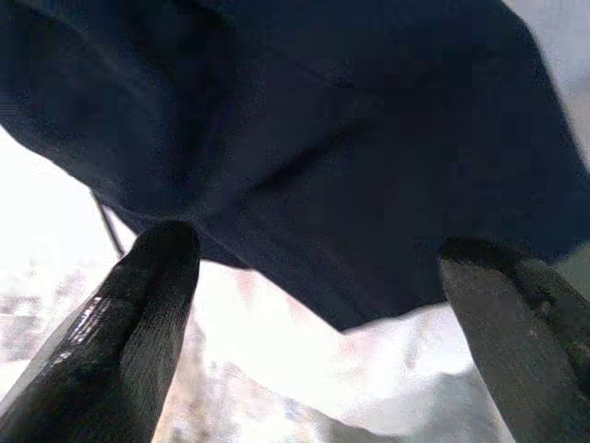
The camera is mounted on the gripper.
Question: Of pixel column 549, row 385 and pixel column 407, row 346, which has the smaller depth?
Answer: Pixel column 549, row 385.

Question: what depth is pixel column 206, row 401 at
Answer: 28.3 in.

Question: Calculate the distance from pixel column 549, row 385 to pixel column 206, row 401.
Answer: 29.9 in.

Question: i need the depth for pixel column 491, row 271
Answer: 3.1 in.

Question: Estimate depth: pixel column 476, row 274.
Answer: 3.3 in.

Question: checking depth order, pixel column 48, row 317 or pixel column 63, row 161 nearer the camera?
Answer: Pixel column 63, row 161.

